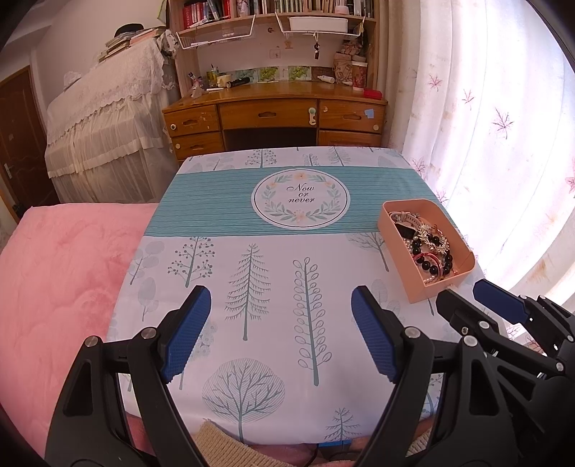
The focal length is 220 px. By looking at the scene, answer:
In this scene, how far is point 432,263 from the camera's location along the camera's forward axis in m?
0.30

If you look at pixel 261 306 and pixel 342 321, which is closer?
pixel 342 321

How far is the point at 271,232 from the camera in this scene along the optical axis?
1.291ft

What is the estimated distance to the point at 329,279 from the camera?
1.045 feet

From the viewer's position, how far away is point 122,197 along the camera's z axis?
51.48 inches

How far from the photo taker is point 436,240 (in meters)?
0.33

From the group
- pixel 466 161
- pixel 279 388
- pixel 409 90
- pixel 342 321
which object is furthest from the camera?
pixel 409 90

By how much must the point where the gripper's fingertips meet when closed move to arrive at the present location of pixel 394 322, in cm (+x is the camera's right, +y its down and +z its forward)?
(4.9, 0.7, -5.1)

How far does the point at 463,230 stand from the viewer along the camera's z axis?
0.45 m

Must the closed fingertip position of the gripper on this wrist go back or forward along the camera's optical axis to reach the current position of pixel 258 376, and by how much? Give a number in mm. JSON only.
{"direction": "forward", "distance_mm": 93}

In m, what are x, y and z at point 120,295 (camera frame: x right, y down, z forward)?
(-0.287, 0.125, 0.302)

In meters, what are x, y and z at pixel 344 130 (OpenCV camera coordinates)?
(0.322, -0.482, 1.020)

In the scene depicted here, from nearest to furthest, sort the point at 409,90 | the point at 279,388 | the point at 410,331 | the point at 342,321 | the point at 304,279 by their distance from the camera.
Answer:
the point at 410,331, the point at 279,388, the point at 342,321, the point at 304,279, the point at 409,90

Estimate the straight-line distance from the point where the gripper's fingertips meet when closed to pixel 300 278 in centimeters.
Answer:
19.9

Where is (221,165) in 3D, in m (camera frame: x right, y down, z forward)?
(-0.168, -0.167, 0.582)

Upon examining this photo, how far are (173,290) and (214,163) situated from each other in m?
0.40

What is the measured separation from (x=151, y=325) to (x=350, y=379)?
0.948ft

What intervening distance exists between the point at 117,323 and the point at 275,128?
1.07 m

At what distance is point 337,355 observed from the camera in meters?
0.24

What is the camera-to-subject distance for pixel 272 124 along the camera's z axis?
41.05 inches

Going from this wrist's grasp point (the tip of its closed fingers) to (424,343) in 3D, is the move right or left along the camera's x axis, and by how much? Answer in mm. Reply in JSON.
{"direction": "right", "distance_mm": 55}

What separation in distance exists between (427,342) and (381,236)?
0.33m

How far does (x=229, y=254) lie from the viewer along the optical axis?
362 mm

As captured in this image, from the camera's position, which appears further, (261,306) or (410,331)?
(261,306)

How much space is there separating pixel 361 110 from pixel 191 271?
3.356ft

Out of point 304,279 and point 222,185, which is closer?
point 304,279

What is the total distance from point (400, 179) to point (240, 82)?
1.27m
